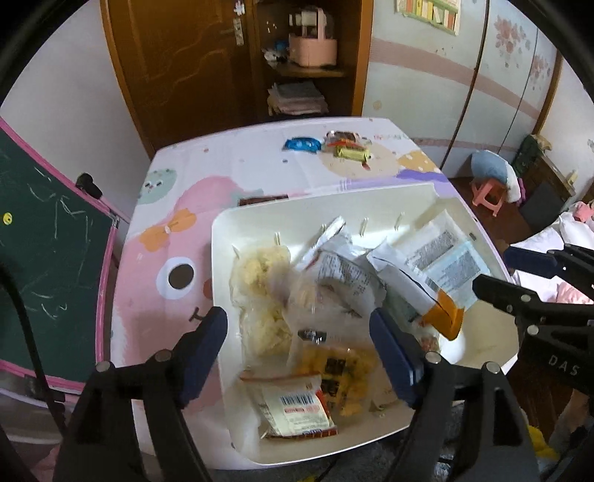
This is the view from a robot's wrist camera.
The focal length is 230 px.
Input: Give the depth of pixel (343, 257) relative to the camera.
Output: Its depth is about 233 mm.
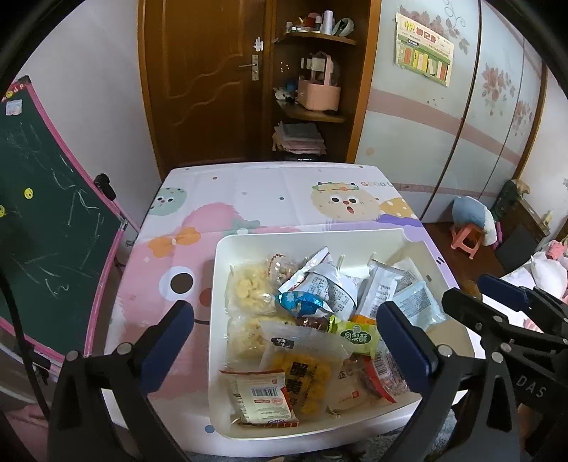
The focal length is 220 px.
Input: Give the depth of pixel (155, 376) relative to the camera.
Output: Its depth is about 62 mm.
